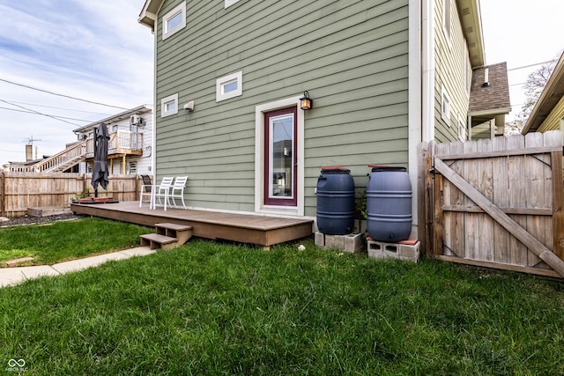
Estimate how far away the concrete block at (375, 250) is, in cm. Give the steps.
Edge pixels: (375, 241), (375, 259)
Actual size ≈ 20.4 cm
Size in pixels = 259 − 241 = 18 px
Focal length ≈ 280 px
Depth = focal length × actual size / size in pixels = 280 × 20.4 / 18 = 317.3 cm
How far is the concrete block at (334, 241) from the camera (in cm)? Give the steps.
Edge pixels: (325, 242), (344, 242)
Actual size ≈ 24.0 cm
Size in pixels = 344 − 325 = 19 px
Depth = focal length × actual size / size in pixels = 280 × 24.0 / 19 = 353.7 cm
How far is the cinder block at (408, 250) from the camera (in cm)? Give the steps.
Edge pixels: (416, 241), (416, 262)
Actual size ≈ 23.0 cm
Size in pixels = 262 − 241 = 21 px
Depth = focal length × actual size / size in pixels = 280 × 23.0 / 21 = 306.7 cm
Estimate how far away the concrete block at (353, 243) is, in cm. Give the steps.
Edge pixels: (344, 243), (364, 243)
Actual size ≈ 25.3 cm
Size in pixels = 364 − 344 = 20 px
Depth = focal length × actual size / size in pixels = 280 × 25.3 / 20 = 354.2 cm
